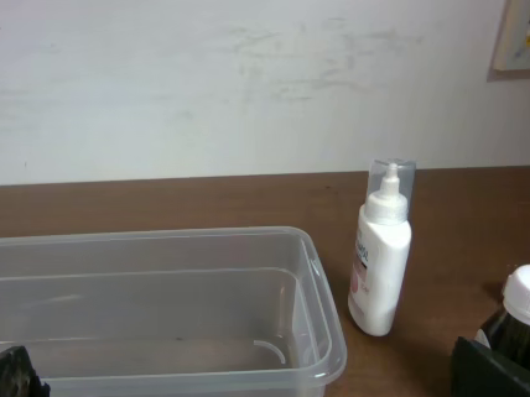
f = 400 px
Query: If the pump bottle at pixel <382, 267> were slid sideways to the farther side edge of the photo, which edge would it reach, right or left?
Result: left
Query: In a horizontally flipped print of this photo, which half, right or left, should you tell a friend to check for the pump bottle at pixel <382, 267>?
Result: left
